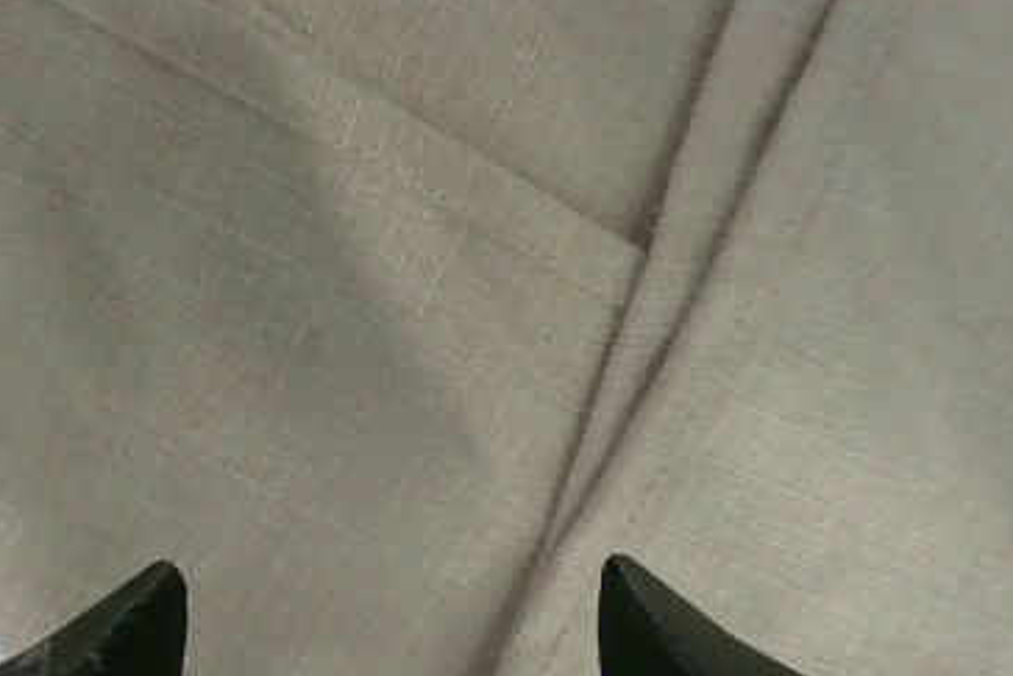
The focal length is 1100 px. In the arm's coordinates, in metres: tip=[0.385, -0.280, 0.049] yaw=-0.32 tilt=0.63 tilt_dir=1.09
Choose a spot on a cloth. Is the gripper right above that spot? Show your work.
Cloth: pixel (382, 198)
Going straight down, the gripper lands at: (363, 510)
Offset right in the image ≈ 0.003 m
Offset up in the image ≈ 0.048 m
Image right, in the arm's axes = (cos(yaw), sin(yaw)) = (cos(-0.32), sin(-0.32)) = (0.949, -0.315)
Image up, in the arm's axes = (-sin(yaw), cos(yaw)) = (0.315, 0.949)
Move = offset right × image right + offset up × image up = 0.003 × (0.949, -0.315) + 0.048 × (0.315, 0.949) = (0.018, 0.045) m
Target = tip + move = (0.385, -0.280) + (0.018, 0.045) = (0.403, -0.235) m
Distance to move = √(0.018² + 0.045²) = 0.048 m
Lined up (within 0.02 m)? 0.048 ≥ 0.02, so no
